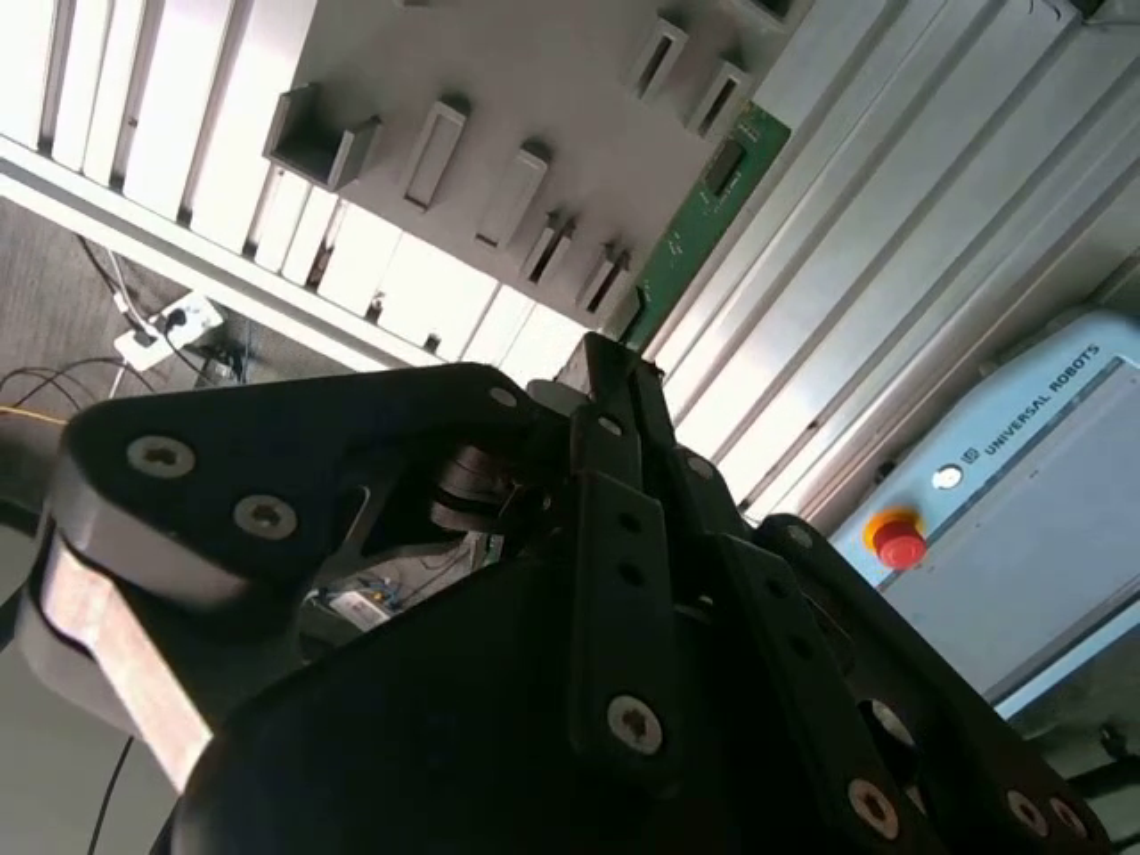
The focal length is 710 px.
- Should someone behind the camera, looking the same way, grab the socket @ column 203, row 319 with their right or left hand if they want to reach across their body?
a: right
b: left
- a
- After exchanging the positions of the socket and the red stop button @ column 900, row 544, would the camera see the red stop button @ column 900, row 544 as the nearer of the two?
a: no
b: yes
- a
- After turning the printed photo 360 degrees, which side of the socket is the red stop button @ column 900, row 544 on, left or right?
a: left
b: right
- b
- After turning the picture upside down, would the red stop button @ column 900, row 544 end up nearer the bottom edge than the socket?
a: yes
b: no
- b
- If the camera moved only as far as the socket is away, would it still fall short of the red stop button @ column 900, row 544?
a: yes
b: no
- b
